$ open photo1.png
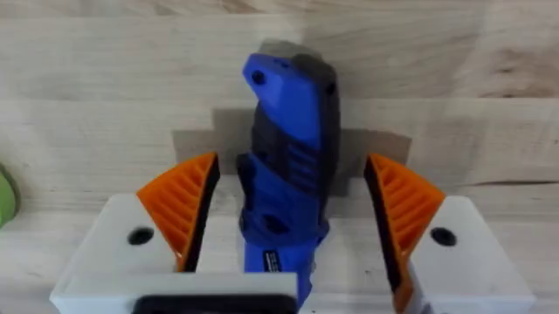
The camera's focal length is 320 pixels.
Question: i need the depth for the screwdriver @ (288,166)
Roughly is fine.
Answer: 169 mm.

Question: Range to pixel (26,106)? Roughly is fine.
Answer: 199 mm.

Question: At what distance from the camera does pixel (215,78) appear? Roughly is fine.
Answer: 185 mm.

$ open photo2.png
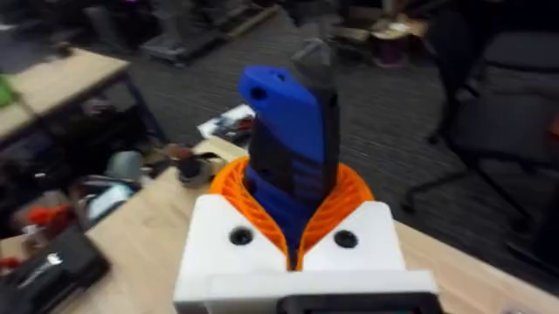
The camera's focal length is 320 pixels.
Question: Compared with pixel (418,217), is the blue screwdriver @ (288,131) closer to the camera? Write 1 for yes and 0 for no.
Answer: 1

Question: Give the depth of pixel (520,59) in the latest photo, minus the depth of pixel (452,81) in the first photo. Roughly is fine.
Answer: 1213 mm.

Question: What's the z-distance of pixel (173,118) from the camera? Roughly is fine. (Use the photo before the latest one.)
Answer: 199 mm.

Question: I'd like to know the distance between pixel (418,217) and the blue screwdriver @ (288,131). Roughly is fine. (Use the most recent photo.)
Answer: 1833 mm.

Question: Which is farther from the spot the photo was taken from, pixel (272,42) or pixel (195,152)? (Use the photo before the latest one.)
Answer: Pixel (195,152).

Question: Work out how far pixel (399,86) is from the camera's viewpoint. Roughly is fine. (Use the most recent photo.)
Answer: 2849 mm.

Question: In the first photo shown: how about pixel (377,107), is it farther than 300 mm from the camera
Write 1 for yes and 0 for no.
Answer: 0

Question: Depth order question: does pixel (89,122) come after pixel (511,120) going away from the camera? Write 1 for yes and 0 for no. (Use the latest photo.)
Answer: 1

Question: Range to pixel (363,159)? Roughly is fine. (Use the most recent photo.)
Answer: 2244 mm.

